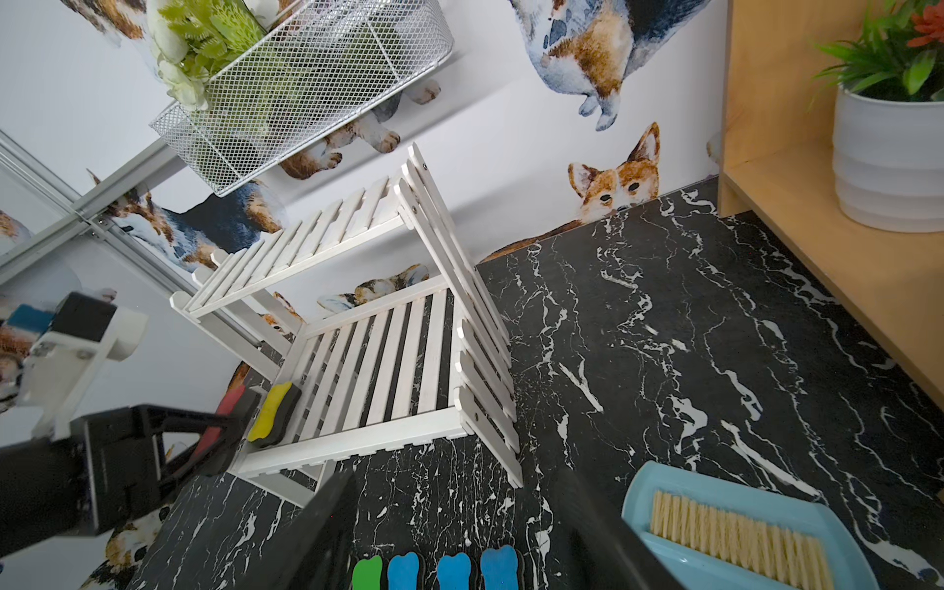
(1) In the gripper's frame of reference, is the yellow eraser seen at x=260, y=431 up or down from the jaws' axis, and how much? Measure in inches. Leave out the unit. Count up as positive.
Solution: -8.6
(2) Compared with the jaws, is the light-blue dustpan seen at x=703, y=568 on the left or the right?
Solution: right
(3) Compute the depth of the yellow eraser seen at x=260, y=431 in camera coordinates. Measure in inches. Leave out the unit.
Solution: 15.5
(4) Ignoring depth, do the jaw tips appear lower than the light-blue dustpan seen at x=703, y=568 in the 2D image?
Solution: no
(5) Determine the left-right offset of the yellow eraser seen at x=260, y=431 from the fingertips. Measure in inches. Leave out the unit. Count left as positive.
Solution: 9.3
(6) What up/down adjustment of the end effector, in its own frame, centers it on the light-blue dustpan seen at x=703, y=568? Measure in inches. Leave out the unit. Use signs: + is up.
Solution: -7.8
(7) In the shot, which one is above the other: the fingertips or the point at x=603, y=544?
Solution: the fingertips
